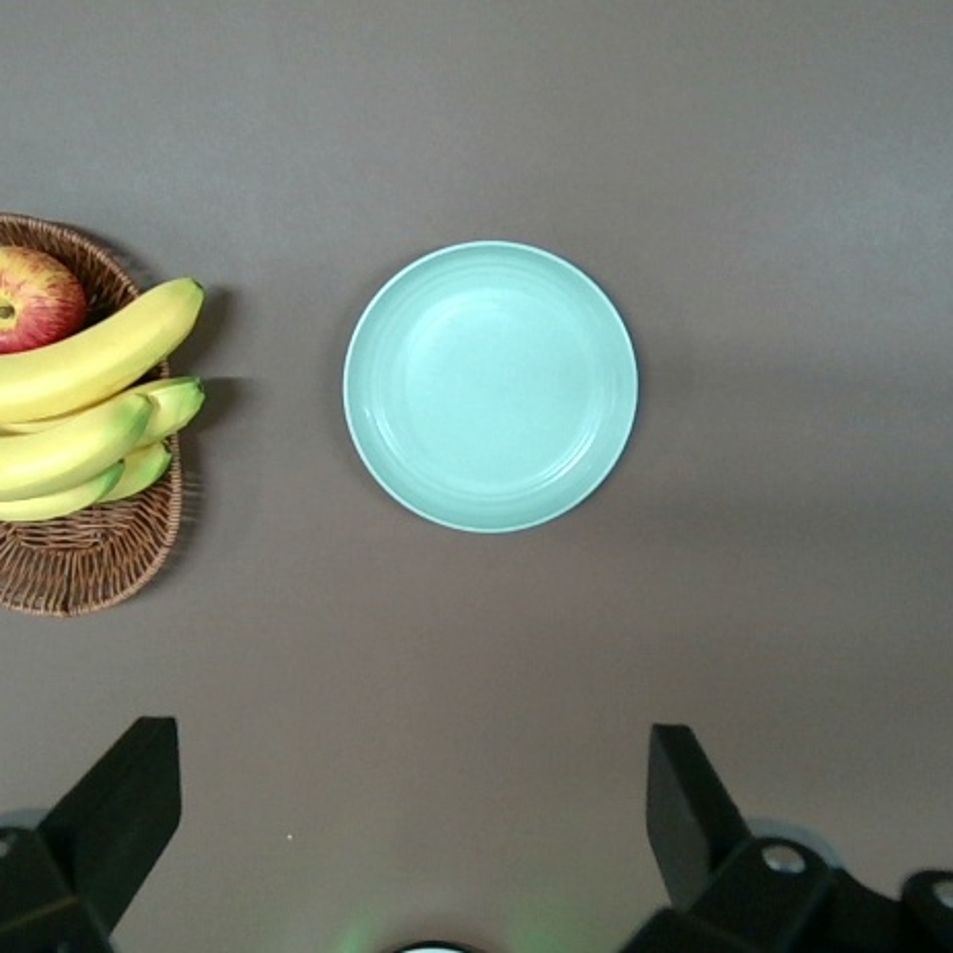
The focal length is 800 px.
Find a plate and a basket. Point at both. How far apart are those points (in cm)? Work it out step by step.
Plate: at (488, 383), depth ≈ 56.2 cm
Basket: at (48, 560), depth ≈ 59.0 cm
Difference across the image ≈ 35.1 cm
Depth difference = 59.0 - 56.2 = 2.8 cm
Straight-line distance = sqrt(difference across the image^2 + depth difference^2) = sqrt(35.1^2 + 2.8^2) = 35.2 cm
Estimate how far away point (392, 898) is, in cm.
67.3
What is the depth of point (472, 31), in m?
0.51
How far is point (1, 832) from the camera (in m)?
0.11
